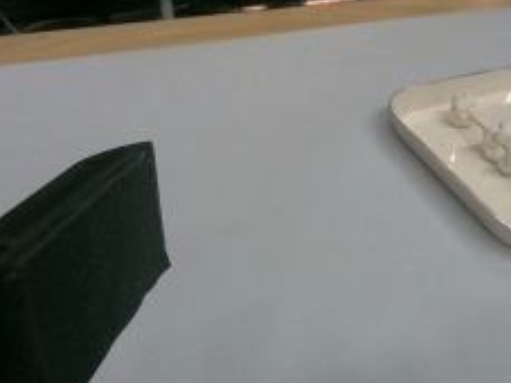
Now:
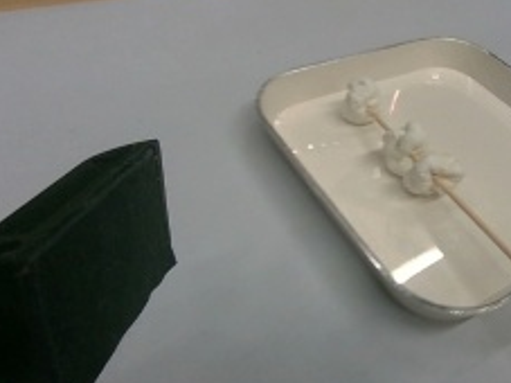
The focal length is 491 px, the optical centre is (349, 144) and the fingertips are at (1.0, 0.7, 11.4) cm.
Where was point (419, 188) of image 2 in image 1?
out of view
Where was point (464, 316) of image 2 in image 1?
out of view
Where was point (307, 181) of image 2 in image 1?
[428, 161]
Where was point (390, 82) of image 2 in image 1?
[482, 98]
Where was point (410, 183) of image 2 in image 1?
[503, 165]
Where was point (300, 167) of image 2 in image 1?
[424, 151]
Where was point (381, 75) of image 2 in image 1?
[476, 93]
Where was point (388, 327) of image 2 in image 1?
[492, 254]
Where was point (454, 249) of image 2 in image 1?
out of view
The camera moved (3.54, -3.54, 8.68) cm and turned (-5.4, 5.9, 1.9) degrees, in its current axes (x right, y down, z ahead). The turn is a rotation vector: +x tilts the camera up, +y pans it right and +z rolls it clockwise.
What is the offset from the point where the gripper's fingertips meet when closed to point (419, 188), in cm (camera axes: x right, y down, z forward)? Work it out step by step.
Same point in image 1: out of view, so can't triangulate
Depth by eye: about 21.8 cm
Right of the camera = (x - centre x) * depth / focal length = (419 - 349) * 21.8 / 491 = 3.1 cm
Down from the camera = (y - centre y) * depth / focal length = (188 - 144) * 21.8 / 491 = 2.0 cm
From the fingertips = (right, down, depth) - fingertips = (3.1, 2.0, 21.8) - (1.0, 0.7, 11.4) = (2.1, 1.3, 10.4) cm
Between the fingers? no
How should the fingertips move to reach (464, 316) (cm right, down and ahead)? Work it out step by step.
Same point in image 1: out of view, so can't triangulate
Depth by eye: about 16.9 cm
Right of the camera = (x - centre x) * depth / focal length = (464 - 349) * 16.9 / 491 = 4.0 cm
Down from the camera = (y - centre y) * depth / focal length = (316 - 144) * 16.9 / 491 = 5.9 cm
From the fingertips = (right, down, depth) - fingertips = (4.0, 5.9, 16.9) - (1.0, 0.7, 11.4) = (3.0, 5.2, 5.5) cm
Between the fingers? no
